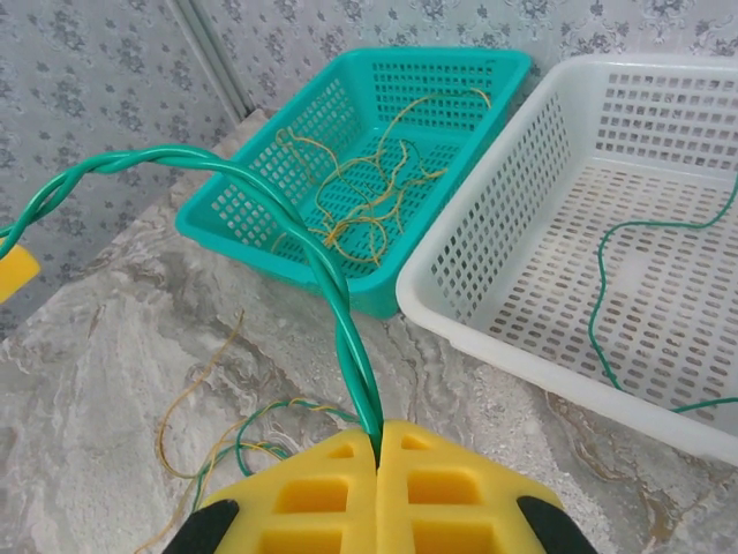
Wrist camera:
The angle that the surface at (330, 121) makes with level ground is 80 degrees.
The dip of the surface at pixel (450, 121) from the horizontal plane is 75 degrees.
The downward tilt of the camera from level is 48 degrees.
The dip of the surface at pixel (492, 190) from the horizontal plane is 77 degrees.
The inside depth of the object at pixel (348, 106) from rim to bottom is 10.0cm.
